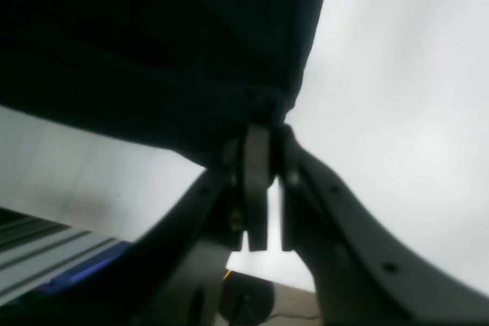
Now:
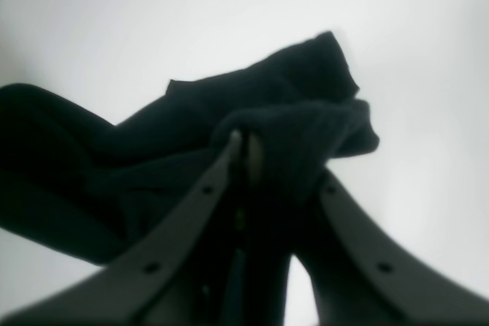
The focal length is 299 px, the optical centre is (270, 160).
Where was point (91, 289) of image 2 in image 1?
on the gripper
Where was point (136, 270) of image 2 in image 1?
on the gripper
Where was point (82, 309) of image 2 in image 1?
on the gripper
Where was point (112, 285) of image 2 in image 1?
on the gripper
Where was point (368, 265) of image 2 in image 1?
on the gripper
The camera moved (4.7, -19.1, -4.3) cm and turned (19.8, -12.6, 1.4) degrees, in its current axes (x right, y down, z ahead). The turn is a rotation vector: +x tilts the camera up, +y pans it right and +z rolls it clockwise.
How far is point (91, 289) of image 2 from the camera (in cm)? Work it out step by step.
Same point in image 1: it moves with the camera, so can't triangulate
Estimated depth ≈ 5.2 cm
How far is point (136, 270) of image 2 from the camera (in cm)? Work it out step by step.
Same point in image 1: it moves with the camera, so can't triangulate
Estimated depth ≈ 5.7 cm
